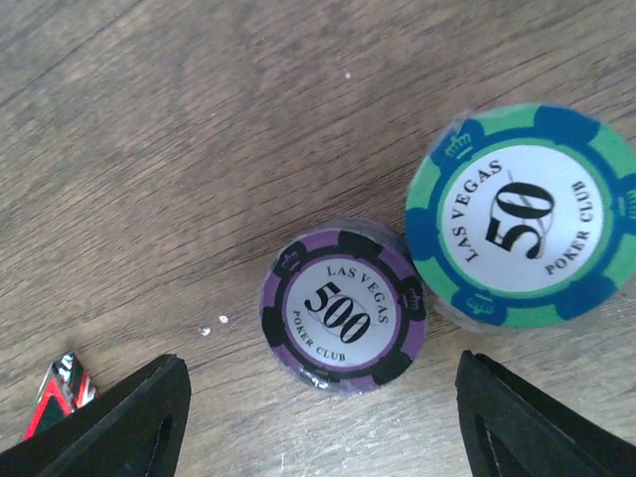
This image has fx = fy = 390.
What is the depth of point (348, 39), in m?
0.105
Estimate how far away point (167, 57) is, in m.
0.118
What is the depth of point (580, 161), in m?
0.064
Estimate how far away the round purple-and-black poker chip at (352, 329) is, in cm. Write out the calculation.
Physical span: about 3.9 cm
Edges: (309, 232), (377, 386)
Span in pixels = sqrt((377 - 309)^2 + (386 - 232)^2) = 168 px
Depth = focal length * physical span / span in pixels = 390 * 3.9 / 168 = 9.1 cm
